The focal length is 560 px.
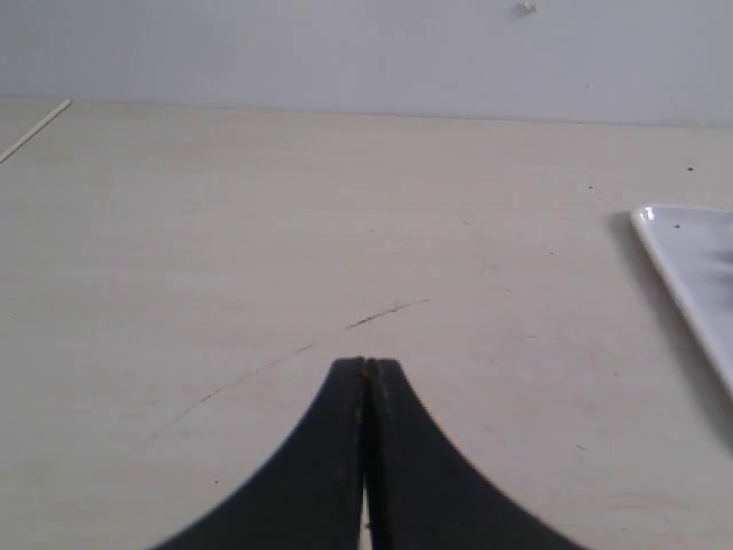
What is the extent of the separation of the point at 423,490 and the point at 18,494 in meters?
0.286

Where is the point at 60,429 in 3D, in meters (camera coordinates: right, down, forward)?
(-0.164, 0.097, 0.308)

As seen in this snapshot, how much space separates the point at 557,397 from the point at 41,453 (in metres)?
0.284

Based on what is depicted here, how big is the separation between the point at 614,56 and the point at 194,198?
0.461 m

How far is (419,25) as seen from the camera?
593 millimetres

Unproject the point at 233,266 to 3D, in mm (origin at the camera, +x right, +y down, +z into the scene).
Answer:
(-98, 13, 423)

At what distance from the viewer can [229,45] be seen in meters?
0.614

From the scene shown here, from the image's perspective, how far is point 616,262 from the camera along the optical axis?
44.4cm

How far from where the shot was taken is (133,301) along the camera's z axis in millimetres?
389

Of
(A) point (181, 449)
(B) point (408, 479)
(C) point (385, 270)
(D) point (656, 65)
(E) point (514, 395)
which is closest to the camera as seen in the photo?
(B) point (408, 479)

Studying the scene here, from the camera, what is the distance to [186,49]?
24.37 inches

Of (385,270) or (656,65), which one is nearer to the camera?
(385,270)

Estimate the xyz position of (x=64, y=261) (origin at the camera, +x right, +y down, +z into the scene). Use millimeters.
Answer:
(-223, 9, 423)

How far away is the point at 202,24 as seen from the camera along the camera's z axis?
60.0 centimetres

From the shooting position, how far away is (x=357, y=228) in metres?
0.470

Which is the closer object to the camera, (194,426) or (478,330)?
(194,426)

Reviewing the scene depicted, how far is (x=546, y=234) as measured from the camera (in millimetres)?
473

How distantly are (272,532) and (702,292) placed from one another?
1.433ft

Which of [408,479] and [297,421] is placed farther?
[297,421]

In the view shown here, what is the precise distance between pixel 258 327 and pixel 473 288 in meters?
0.157

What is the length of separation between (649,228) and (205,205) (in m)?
0.380

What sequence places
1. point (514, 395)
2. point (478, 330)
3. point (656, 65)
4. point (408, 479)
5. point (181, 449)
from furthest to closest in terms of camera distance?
1. point (656, 65)
2. point (478, 330)
3. point (514, 395)
4. point (181, 449)
5. point (408, 479)

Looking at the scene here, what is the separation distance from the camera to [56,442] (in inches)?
11.83
